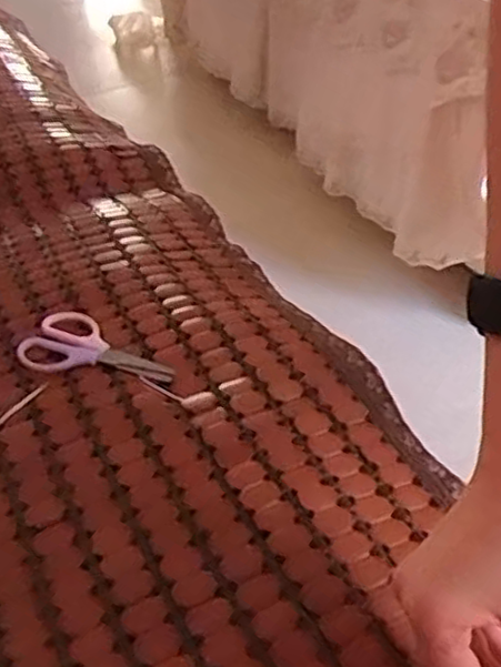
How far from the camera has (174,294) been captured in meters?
0.594

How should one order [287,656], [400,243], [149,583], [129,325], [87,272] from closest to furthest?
[287,656]
[149,583]
[129,325]
[87,272]
[400,243]

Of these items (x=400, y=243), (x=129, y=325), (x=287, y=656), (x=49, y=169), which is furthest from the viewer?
(x=400, y=243)

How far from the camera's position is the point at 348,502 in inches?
16.91

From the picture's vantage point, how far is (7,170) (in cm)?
78.4

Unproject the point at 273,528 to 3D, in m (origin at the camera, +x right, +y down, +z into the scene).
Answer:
(0.013, 0.109, 0.413)

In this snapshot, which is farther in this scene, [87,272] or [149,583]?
[87,272]

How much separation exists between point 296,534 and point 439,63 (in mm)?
863

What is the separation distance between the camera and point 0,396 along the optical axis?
516 mm

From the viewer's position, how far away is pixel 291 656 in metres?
0.355

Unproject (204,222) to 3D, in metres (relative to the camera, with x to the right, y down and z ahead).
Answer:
(-0.043, -0.104, 0.712)

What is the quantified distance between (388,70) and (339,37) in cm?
14.2

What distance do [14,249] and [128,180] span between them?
0.171 metres

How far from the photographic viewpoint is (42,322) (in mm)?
564

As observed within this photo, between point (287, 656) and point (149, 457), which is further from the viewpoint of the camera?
point (149, 457)

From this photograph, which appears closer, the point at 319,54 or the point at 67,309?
the point at 67,309

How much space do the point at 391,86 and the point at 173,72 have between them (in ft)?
3.849

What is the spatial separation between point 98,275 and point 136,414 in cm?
16.9

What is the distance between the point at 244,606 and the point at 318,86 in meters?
1.165

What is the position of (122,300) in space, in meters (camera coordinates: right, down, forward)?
(-0.100, -0.026, 0.590)

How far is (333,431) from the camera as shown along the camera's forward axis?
477mm

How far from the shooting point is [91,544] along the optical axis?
0.418 meters

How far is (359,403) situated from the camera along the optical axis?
1.620 ft
